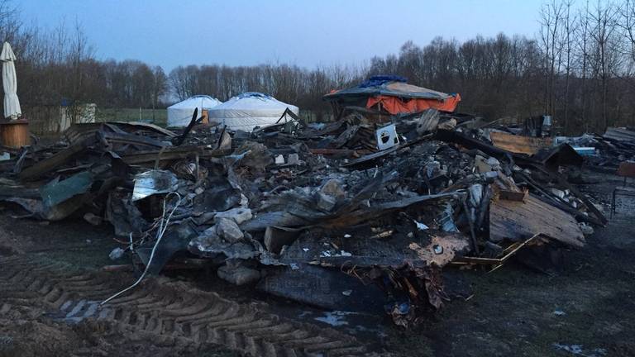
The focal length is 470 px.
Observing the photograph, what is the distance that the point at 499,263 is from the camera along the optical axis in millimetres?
5051

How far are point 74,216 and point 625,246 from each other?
763 centimetres

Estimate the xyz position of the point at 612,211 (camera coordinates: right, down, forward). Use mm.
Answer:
(4986, 552, 7945)

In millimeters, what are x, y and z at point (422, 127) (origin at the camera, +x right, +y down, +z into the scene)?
(2289, -1113, 10281)

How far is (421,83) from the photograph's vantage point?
1382 inches

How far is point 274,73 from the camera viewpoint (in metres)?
38.5

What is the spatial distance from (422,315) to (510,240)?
6.63ft

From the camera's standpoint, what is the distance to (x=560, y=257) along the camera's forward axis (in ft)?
17.6

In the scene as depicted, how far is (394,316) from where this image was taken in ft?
11.8

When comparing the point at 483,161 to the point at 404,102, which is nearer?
the point at 483,161

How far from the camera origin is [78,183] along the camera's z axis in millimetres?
6559

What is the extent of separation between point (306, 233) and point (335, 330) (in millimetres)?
1339

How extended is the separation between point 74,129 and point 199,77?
4638 cm

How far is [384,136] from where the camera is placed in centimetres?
977

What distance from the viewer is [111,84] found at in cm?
3369

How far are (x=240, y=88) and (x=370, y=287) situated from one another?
45.1m

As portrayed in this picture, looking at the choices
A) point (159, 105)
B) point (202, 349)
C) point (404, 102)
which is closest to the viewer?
point (202, 349)

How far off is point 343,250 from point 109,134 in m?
5.91

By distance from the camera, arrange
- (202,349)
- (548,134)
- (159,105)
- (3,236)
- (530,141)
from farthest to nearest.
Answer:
(159,105) → (548,134) → (530,141) → (3,236) → (202,349)

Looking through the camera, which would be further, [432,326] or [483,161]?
[483,161]

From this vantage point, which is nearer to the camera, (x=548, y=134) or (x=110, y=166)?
(x=110, y=166)

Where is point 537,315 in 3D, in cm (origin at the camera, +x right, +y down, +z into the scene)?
(189, 118, 404)

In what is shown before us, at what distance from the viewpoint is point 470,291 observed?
4438 mm
